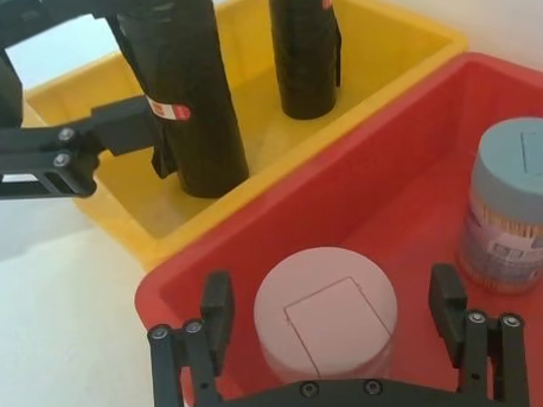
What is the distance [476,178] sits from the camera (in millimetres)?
201

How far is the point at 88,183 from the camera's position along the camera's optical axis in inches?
6.13

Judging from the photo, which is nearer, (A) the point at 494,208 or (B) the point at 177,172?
(A) the point at 494,208

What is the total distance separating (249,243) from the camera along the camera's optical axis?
0.694 ft

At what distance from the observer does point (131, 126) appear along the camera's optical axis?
0.491ft

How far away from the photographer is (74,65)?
49.4 cm

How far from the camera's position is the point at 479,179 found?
0.647ft

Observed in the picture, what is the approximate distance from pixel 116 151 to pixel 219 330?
0.068 meters

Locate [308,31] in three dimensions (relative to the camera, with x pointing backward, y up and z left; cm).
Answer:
(-30.0, 11.2, -2.4)

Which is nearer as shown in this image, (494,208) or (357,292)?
(357,292)

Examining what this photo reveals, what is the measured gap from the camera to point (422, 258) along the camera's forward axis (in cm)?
25.7

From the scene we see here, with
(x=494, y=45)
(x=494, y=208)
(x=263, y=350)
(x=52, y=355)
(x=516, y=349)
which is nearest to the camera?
(x=516, y=349)

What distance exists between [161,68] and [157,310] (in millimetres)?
121

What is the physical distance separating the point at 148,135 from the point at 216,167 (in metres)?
0.137

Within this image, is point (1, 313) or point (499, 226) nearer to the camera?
point (499, 226)

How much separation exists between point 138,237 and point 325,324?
0.331ft

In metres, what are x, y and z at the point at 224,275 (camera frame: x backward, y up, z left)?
(-0.170, -0.026, 0.016)

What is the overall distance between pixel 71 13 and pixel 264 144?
6.68 inches

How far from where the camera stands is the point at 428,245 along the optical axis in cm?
26.2

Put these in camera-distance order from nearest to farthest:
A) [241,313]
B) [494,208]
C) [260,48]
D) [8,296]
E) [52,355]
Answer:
[494,208] → [241,313] → [52,355] → [8,296] → [260,48]

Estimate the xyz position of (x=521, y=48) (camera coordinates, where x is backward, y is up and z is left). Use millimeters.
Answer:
(-306, 108, -173)

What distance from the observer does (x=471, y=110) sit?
282 millimetres

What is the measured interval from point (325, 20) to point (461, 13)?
0.372ft
